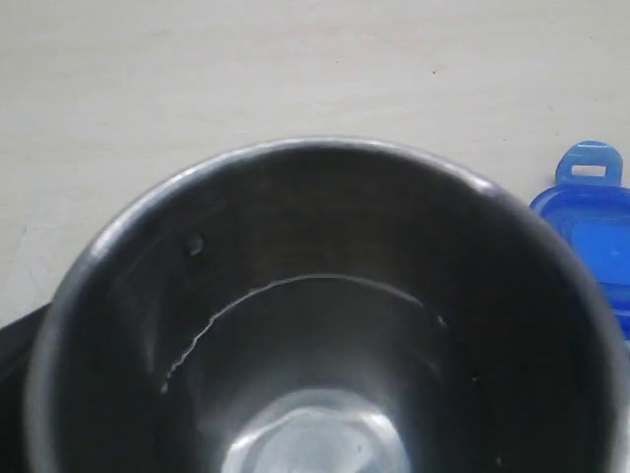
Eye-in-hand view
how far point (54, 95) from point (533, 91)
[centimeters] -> Roughly 32.7 cm
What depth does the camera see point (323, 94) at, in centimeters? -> Roughly 33.5 cm
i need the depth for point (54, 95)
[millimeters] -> Roughly 336 mm
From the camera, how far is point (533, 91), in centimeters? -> Roughly 33.3 cm
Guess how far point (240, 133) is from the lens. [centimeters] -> Roughly 30.6 cm
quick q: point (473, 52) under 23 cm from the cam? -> No
